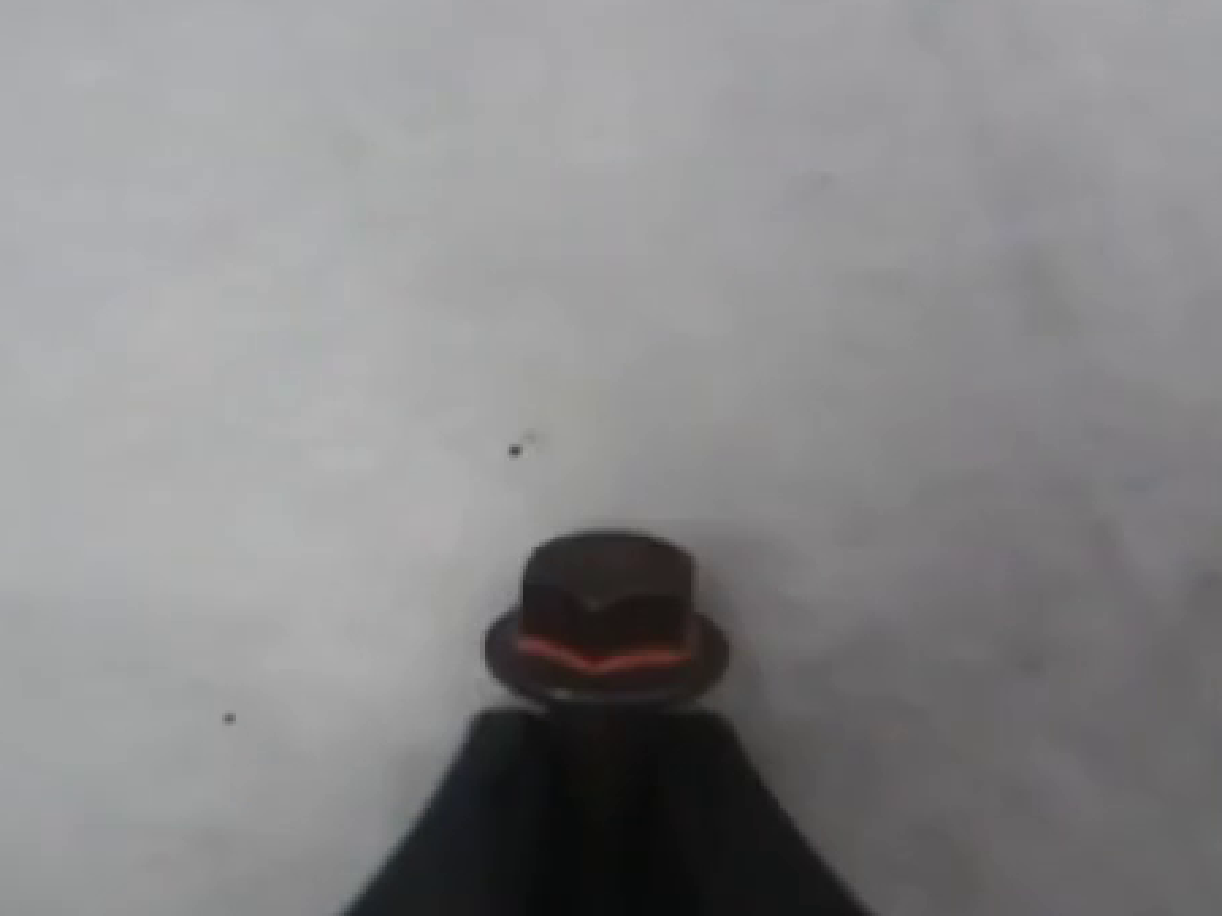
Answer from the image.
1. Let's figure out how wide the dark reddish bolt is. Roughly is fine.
Around 2 centimeters, I'd say.
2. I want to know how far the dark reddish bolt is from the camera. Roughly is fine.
Estimated at 11 centimeters.
